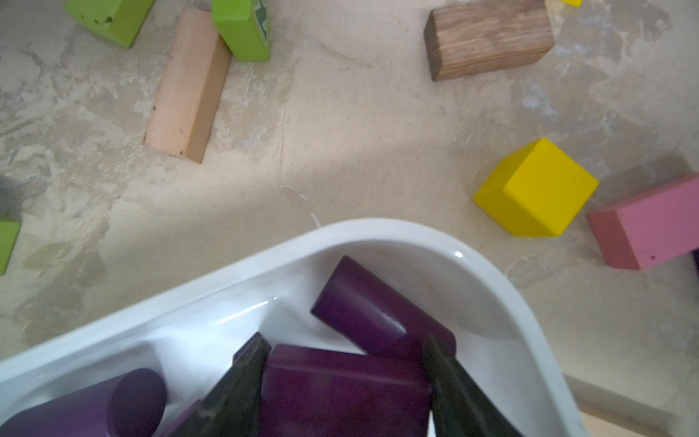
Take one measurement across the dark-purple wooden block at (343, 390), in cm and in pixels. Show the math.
Real size ≈ 5.4 cm
Edge pixels: (261, 390), (431, 390)
Size in the image = 431 − 261 = 170 px
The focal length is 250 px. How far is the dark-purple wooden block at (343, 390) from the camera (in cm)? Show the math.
Distance from the camera = focal length × real size ÷ size in the image = 250 × 5.4 ÷ 170 = 7.9 cm
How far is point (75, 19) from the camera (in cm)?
14.3
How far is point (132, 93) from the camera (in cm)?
14.9
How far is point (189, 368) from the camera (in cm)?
13.4
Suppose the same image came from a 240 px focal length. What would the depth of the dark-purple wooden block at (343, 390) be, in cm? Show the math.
Distance from the camera = focal length × real size ÷ size in the image = 240 × 5.4 ÷ 170 = 7.6 cm
